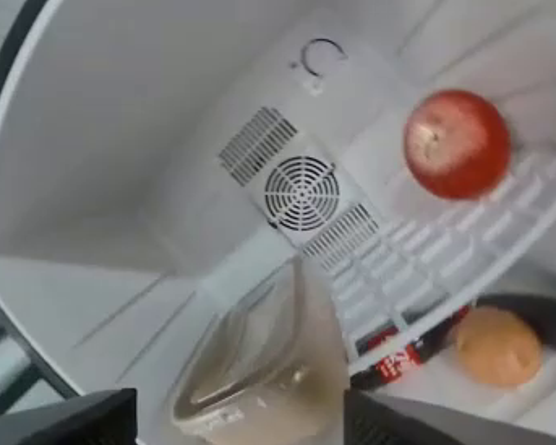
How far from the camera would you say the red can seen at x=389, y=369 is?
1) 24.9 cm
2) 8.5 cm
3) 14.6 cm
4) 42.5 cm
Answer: 1) 24.9 cm
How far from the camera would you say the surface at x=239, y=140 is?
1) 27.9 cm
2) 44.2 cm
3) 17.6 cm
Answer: 1) 27.9 cm
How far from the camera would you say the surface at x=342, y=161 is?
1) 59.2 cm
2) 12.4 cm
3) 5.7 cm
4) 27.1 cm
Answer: 4) 27.1 cm
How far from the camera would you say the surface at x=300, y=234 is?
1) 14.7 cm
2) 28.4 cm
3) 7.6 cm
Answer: 2) 28.4 cm
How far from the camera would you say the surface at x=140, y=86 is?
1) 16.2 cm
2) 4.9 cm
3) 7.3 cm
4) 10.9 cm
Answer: 1) 16.2 cm
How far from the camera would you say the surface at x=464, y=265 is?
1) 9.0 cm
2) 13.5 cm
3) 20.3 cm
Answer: 2) 13.5 cm
